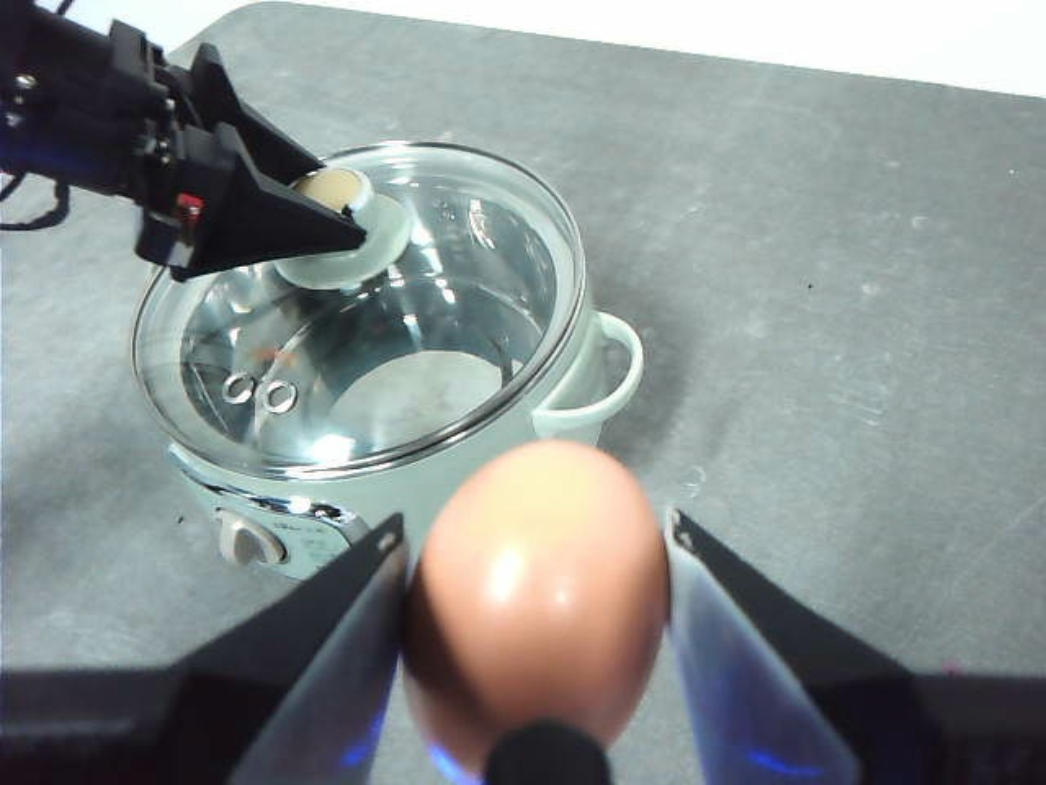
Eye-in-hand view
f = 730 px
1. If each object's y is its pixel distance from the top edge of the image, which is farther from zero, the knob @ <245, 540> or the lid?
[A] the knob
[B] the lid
A
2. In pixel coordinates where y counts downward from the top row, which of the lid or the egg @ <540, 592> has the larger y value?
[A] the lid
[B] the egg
B
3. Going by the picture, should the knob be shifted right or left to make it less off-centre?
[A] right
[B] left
A
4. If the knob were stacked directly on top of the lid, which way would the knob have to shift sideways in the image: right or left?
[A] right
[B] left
A
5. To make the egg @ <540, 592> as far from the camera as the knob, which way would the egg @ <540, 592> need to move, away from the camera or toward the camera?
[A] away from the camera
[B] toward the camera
A
